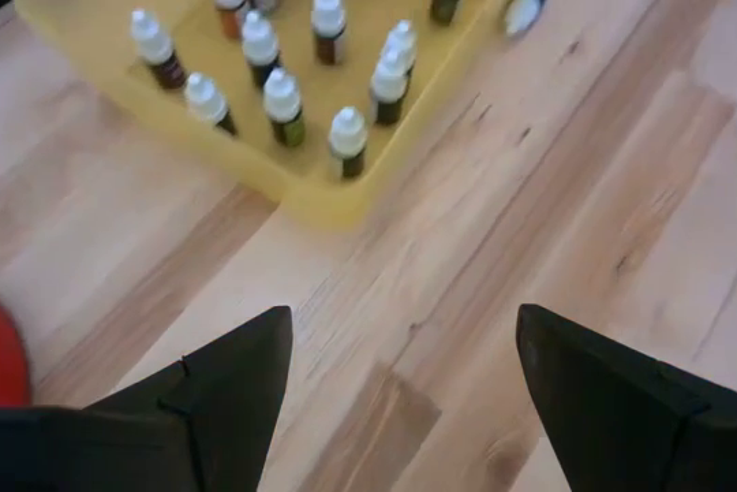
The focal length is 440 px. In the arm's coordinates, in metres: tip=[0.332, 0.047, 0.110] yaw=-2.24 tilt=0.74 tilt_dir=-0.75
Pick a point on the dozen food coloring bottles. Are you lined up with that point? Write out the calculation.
Dozen food coloring bottles: at (281, 105)
Where the gripper would land if lowered vertically: (371, 378)
Offset right in the picture ≈ -0.047 m
Offset up in the picture ≈ 0.125 m
Picture right, in the arm's axes = (cos(yaw), sin(yaw)) = (cos(-2.24), sin(-2.24)) = (-0.620, -0.784)
Picture up, in the arm's axes = (-sin(yaw), cos(yaw)) = (0.784, -0.620)
Move = offset right · picture right + offset up · picture up = -0.047 · (-0.620, -0.784) + 0.125 · (0.784, -0.620) = (0.127, -0.041) m
Target = tip + move = (0.332, 0.047) + (0.127, -0.041) = (0.459, 0.006) m
Length of the move = √(0.127² + (-0.041)²) = 0.133 m
Lined up (within 0.02 m)? 0.133 ≥ 0.02, so no
